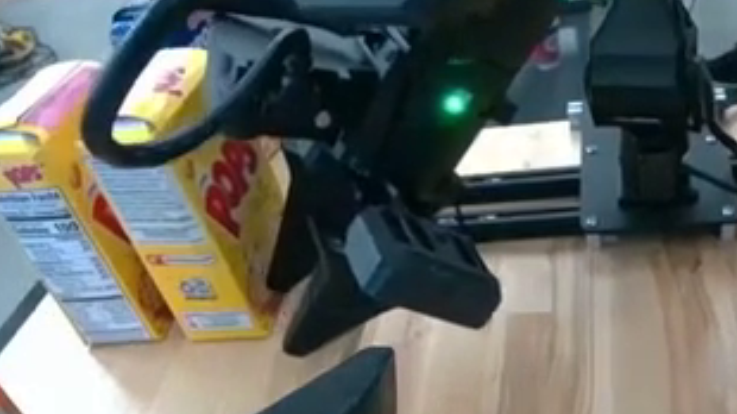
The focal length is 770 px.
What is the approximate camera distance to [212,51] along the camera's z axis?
30.8cm

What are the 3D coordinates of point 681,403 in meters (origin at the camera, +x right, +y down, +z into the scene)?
(0.200, 0.126, 0.463)

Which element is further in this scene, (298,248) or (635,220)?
(635,220)

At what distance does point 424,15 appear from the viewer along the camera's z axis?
23.3cm

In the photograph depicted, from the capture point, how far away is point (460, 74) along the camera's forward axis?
300 mm

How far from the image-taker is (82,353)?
16.87 inches

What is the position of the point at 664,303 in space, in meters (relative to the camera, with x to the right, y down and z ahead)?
(0.217, 0.071, 0.537)

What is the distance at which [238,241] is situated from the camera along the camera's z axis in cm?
38.1

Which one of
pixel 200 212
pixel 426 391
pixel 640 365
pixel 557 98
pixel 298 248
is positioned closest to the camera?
pixel 200 212

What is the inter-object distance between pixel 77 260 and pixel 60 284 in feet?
0.069

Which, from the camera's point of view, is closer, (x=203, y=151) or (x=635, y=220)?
(x=203, y=151)

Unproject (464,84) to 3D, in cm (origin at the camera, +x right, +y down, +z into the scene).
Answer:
(3.8, -4.8, 30.2)

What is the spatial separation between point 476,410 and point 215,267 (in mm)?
225

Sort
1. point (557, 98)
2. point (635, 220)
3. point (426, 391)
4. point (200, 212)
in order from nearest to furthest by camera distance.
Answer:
point (200, 212) < point (426, 391) < point (635, 220) < point (557, 98)

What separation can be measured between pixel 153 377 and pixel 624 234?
1.201 feet

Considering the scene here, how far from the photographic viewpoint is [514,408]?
501mm

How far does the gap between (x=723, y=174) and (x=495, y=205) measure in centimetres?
19.6

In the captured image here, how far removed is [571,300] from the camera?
0.568 meters

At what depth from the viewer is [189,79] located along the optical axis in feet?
1.180

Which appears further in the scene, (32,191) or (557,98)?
(557,98)

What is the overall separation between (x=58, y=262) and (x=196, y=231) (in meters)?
0.078

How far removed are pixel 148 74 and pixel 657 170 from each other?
0.385 meters

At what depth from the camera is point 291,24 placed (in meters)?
0.302
